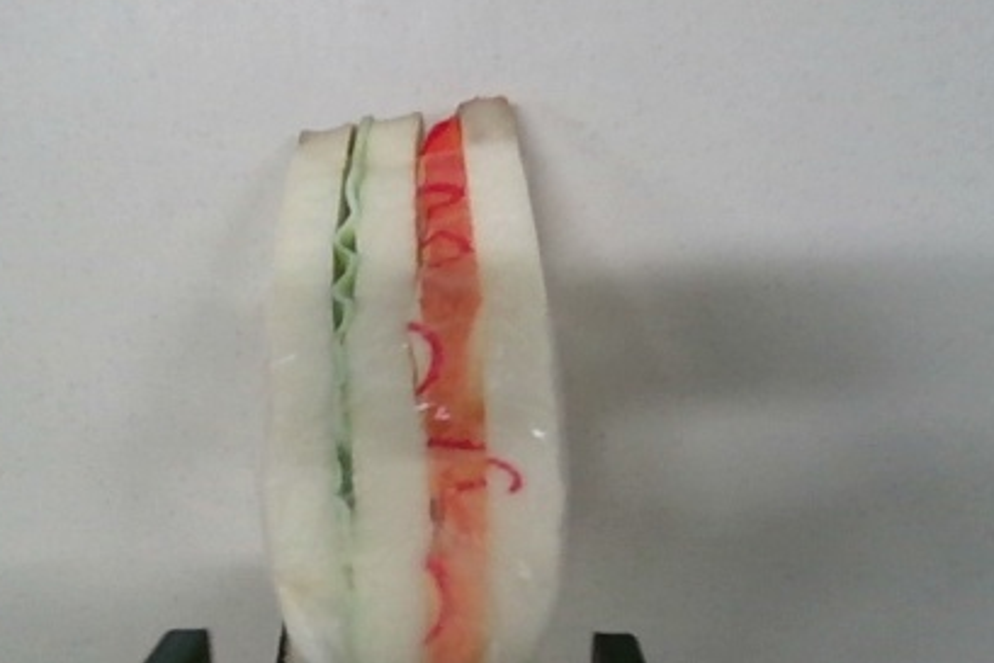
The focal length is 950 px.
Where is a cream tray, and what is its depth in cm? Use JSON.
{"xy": [905, 137], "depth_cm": 20.2}
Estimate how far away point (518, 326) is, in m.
0.156
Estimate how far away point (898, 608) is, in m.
0.228
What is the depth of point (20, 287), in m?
0.215
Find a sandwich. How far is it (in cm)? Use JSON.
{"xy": [409, 503], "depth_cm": 14.6}
